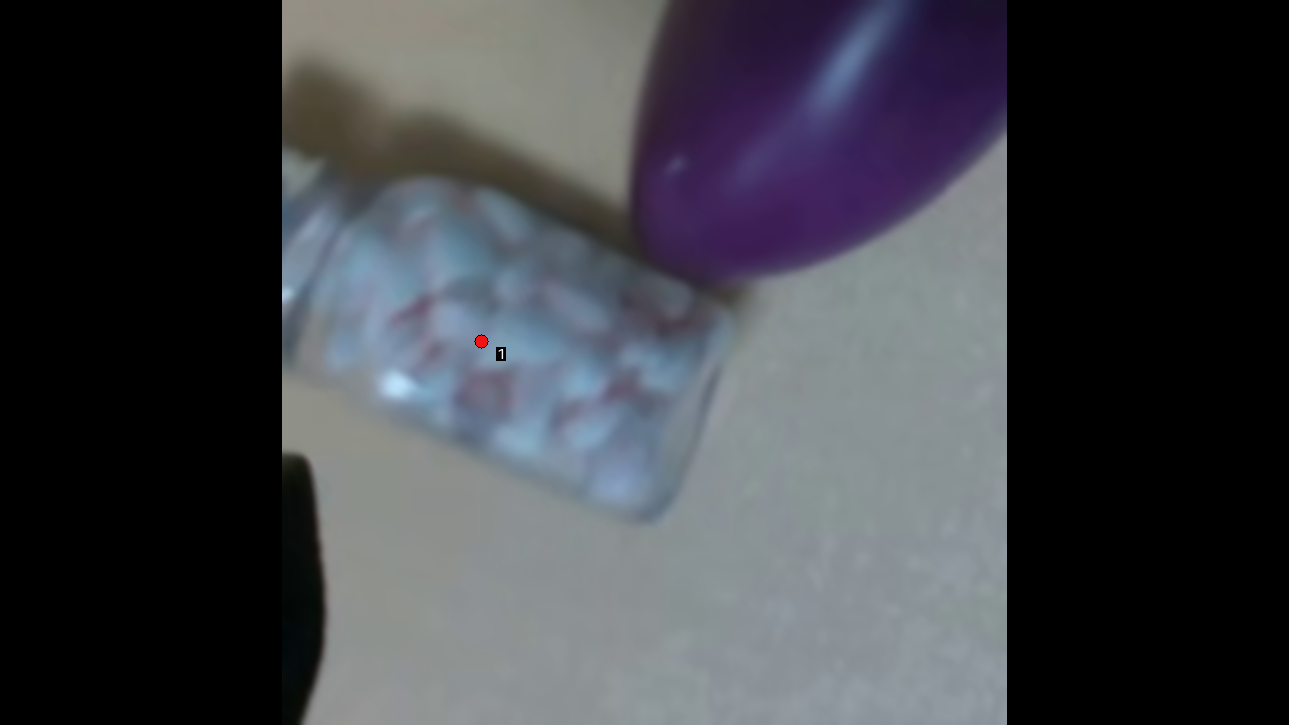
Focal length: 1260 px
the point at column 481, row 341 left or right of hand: left
